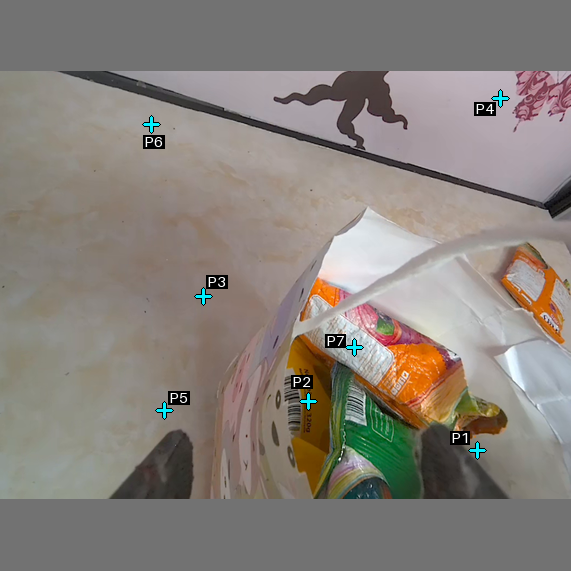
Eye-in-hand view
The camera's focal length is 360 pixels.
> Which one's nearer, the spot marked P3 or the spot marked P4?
spot marked P3
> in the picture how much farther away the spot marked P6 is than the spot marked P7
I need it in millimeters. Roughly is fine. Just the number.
261
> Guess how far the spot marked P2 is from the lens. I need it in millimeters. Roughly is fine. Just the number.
247
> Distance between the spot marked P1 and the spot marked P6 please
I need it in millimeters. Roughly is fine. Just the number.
494
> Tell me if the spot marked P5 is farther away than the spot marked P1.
Yes.
